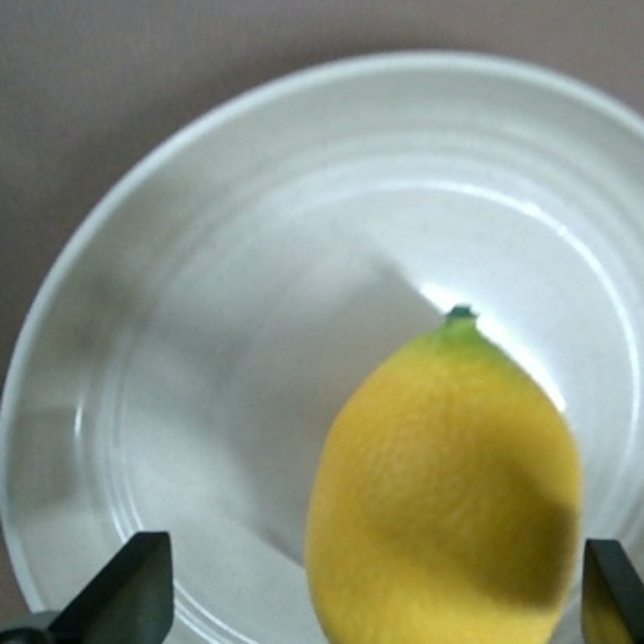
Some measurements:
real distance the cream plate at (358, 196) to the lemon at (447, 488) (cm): 7.7
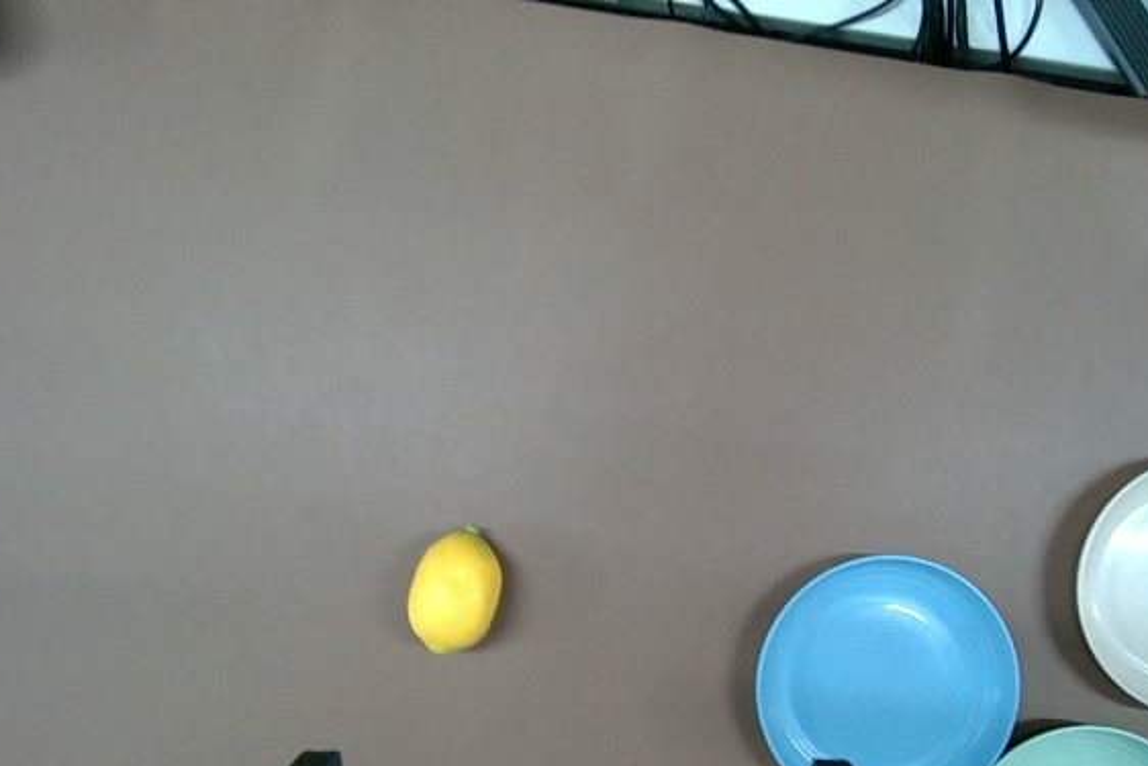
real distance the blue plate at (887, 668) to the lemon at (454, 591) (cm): 33.1
